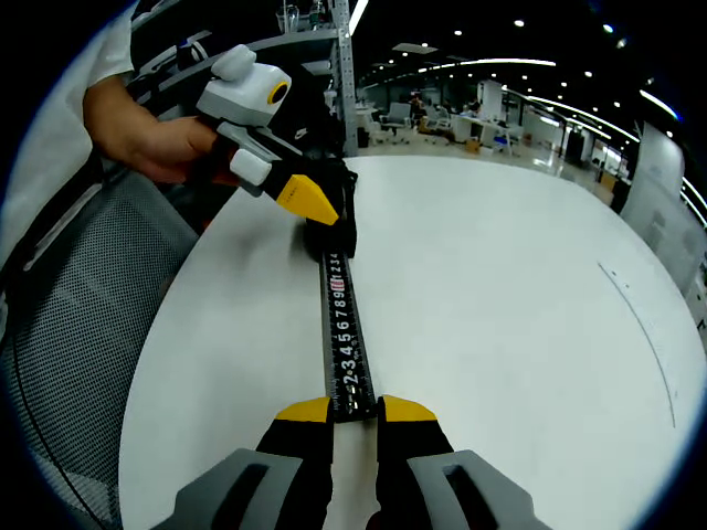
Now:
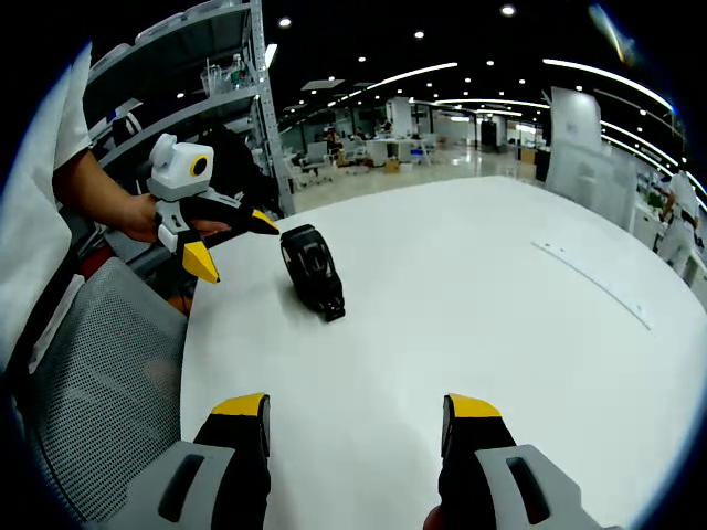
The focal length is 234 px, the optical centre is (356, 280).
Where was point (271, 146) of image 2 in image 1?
[344, 90]
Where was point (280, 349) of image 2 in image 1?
[265, 292]
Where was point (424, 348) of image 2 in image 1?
[427, 348]
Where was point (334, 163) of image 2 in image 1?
[414, 128]
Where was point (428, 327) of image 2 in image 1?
[443, 322]
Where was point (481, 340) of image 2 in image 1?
[501, 365]
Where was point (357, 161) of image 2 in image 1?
[438, 132]
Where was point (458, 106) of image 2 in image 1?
[551, 108]
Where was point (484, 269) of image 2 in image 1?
[537, 275]
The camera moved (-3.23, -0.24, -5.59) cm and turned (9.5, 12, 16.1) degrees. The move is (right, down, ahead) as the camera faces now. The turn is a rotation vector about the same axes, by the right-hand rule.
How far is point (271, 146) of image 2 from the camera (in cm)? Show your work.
In image 1: (344, 90)
Lens distortion: too large to triangulate
Depth by eye ≈ 88.5 cm
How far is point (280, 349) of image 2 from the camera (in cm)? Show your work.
In image 1: (265, 292)
Lens distortion: small
Without the rotation = (265, 292) rotated by (-9.5, -12, -16.1) degrees = (213, 371)
Parallax in x = 213 - 280 = -67 px
Pixels from centre = 213 - 356 = -143 px
Depth = (focal length * move right - pixels from centre * move ahead) / parallax = (234 * (-3.23) - (-143) * (-5.59)) / (-67) = (-755.82 - 799.37) / (-67) = -1555.19 / (-67) = 23.2 cm
